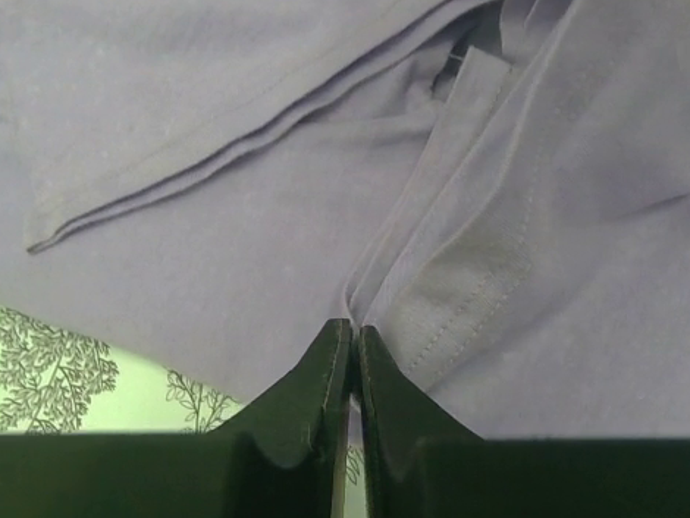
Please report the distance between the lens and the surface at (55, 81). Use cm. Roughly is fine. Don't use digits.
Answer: twenty-four centimetres
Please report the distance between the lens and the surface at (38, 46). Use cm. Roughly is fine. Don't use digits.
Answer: twenty-four centimetres
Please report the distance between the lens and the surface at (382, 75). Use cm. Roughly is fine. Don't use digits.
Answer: eighteen centimetres
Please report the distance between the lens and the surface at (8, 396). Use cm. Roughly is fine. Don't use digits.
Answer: twenty-one centimetres
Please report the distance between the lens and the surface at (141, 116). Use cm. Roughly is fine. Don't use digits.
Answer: twenty-two centimetres
